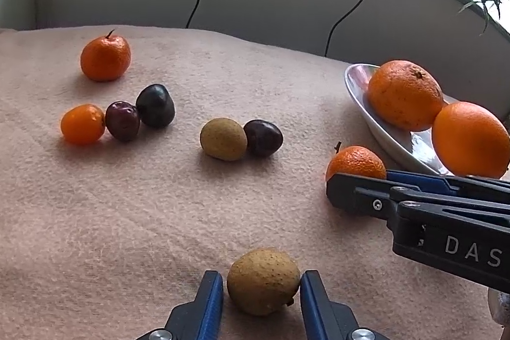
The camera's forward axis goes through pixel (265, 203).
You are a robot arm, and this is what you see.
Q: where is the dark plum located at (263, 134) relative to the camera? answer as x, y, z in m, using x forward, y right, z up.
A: 0.179, 0.001, 0.040
